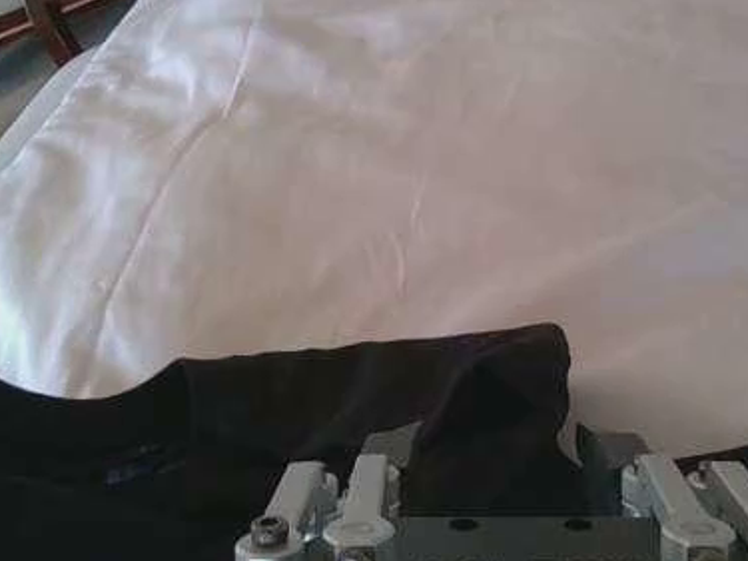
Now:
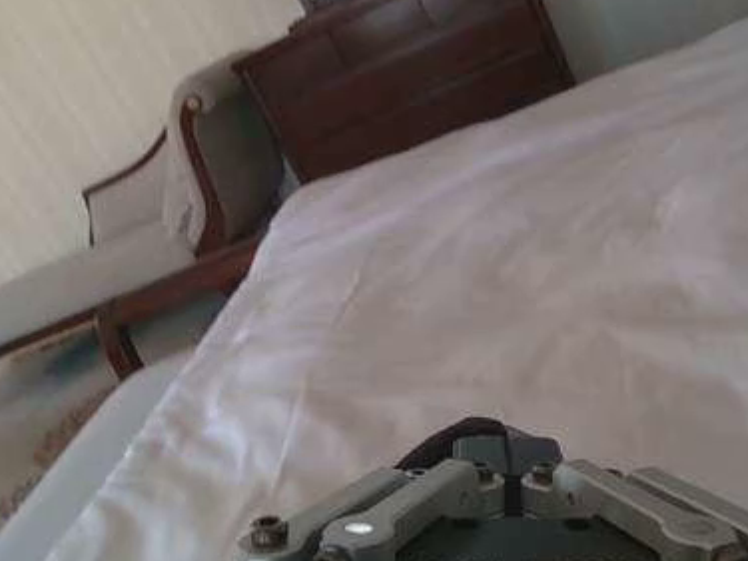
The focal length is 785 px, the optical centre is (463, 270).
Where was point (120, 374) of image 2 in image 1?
[59, 63]
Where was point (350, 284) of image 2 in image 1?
out of view
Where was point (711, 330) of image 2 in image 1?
out of view
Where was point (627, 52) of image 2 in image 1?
out of view
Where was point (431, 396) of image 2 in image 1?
[409, 11]
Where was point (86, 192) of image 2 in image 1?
out of view
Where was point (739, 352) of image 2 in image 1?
out of view
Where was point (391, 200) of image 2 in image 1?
out of view
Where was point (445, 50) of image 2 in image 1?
out of view
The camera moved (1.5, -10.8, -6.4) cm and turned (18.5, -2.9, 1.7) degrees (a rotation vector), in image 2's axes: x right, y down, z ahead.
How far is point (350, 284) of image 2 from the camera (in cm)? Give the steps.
Same point in image 1: out of view, so can't triangulate
Depth ≈ 99.7 cm
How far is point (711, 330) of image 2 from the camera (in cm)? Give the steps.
Same point in image 1: out of view, so can't triangulate
Depth ≈ 58.6 cm
